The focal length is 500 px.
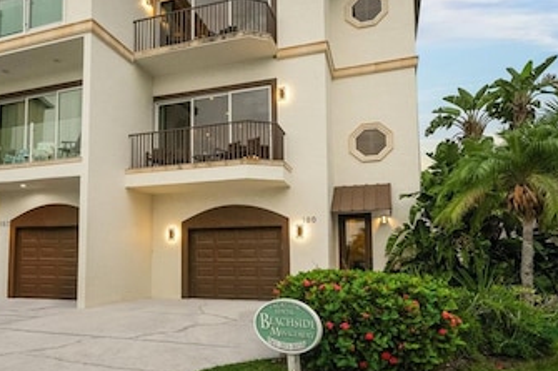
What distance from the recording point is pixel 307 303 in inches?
242

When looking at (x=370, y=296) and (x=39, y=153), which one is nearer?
(x=370, y=296)

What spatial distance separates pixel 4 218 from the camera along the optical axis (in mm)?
14072

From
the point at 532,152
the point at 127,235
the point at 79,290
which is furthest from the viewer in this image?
the point at 127,235

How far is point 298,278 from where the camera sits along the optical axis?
6.49 m

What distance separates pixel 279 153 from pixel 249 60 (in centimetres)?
294

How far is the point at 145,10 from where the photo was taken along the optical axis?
14473 millimetres

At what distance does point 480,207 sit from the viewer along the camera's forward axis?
9484mm

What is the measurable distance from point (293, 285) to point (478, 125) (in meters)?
9.46

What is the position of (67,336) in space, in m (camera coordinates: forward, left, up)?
(7.62, 3.31, -2.36)

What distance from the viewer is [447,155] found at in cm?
1183

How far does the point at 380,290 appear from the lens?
5856mm

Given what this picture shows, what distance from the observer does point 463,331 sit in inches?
262

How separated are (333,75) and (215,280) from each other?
6.66 m

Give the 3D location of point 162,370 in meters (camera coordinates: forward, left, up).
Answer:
(5.92, 1.39, -2.18)

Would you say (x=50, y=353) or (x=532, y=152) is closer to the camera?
(x=50, y=353)

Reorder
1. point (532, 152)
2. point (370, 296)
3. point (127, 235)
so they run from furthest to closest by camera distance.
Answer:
point (127, 235) → point (532, 152) → point (370, 296)

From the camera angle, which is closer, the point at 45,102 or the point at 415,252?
the point at 415,252

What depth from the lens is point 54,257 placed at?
1370 cm

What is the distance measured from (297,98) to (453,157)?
13.5 feet

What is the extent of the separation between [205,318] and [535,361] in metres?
5.55

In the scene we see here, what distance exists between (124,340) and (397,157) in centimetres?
889

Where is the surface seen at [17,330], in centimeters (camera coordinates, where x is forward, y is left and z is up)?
(805, 438, -242)
